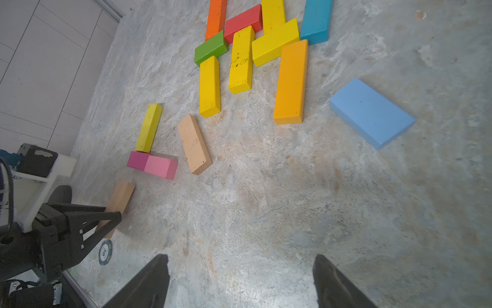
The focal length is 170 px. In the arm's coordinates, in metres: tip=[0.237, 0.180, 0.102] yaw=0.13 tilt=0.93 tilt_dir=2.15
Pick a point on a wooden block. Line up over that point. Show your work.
Wooden block: at (198, 158)
Where the gripper would land: (286, 247)
Offset right in the picture ≈ -0.108 m
Offset up in the picture ≈ 0.100 m
Picture right, in the arm's axes = (cos(yaw), sin(yaw)) = (cos(0.13), sin(0.13)) = (0.992, 0.130)
Picture up, in the arm's axes = (-sin(yaw), cos(yaw)) = (-0.130, 0.992)
Move = offset right · picture right + offset up · picture up = -0.108 · (0.992, 0.130) + 0.100 · (-0.130, 0.992) = (-0.120, 0.085) m
New position = tip + move = (0.237, 0.180) + (-0.120, 0.085) = (0.117, 0.265) m
Distance to move = √((-0.120)² + 0.085²) = 0.147 m
Lined up to begin with (within 0.02 m)? 0.147 ≥ 0.02, so no
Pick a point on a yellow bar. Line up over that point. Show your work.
Yellow bar: at (241, 59)
Where the gripper would land: (286, 247)
Offset right in the picture ≈ -0.037 m
Offset up in the picture ≈ 0.226 m
Picture right, in the arm's axes = (cos(yaw), sin(yaw)) = (cos(0.13), sin(0.13)) = (0.992, 0.130)
Picture up, in the arm's axes = (-sin(yaw), cos(yaw)) = (-0.130, 0.992)
Move = offset right · picture right + offset up · picture up = -0.037 · (0.992, 0.130) + 0.226 · (-0.130, 0.992) = (-0.066, 0.219) m
New position = tip + move = (0.237, 0.180) + (-0.066, 0.219) = (0.171, 0.399) m
Distance to move = √((-0.066)² + 0.219²) = 0.229 m
Lined up to begin with (within 0.02 m)? 0.229 ≥ 0.02, so no
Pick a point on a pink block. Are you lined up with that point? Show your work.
Pink block: at (161, 167)
Where the gripper would land: (286, 247)
Offset right in the picture ≈ -0.184 m
Offset up in the picture ≈ 0.101 m
Picture right, in the arm's axes = (cos(yaw), sin(yaw)) = (cos(0.13), sin(0.13)) = (0.992, 0.130)
Picture up, in the arm's axes = (-sin(yaw), cos(yaw)) = (-0.130, 0.992)
Move = offset right · picture right + offset up · picture up = -0.184 · (0.992, 0.130) + 0.101 · (-0.130, 0.992) = (-0.196, 0.076) m
New position = tip + move = (0.237, 0.180) + (-0.196, 0.076) = (0.041, 0.256) m
Distance to move = √((-0.196)² + 0.076²) = 0.210 m
Lined up (within 0.02 m)? 0.210 ≥ 0.02, so no
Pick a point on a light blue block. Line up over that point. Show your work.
Light blue block: at (373, 116)
Where the gripper would land: (286, 247)
Offset right in the picture ≈ 0.088 m
Offset up in the picture ≈ 0.101 m
Picture right, in the arm's axes = (cos(yaw), sin(yaw)) = (cos(0.13), sin(0.13)) = (0.992, 0.130)
Picture up, in the arm's axes = (-sin(yaw), cos(yaw)) = (-0.130, 0.992)
Move = offset right · picture right + offset up · picture up = 0.088 · (0.992, 0.130) + 0.101 · (-0.130, 0.992) = (0.074, 0.112) m
New position = tip + move = (0.237, 0.180) + (0.074, 0.112) = (0.311, 0.292) m
Distance to move = √(0.074² + 0.112²) = 0.134 m
Lined up to begin with (within 0.02 m)? 0.134 ≥ 0.02, so no
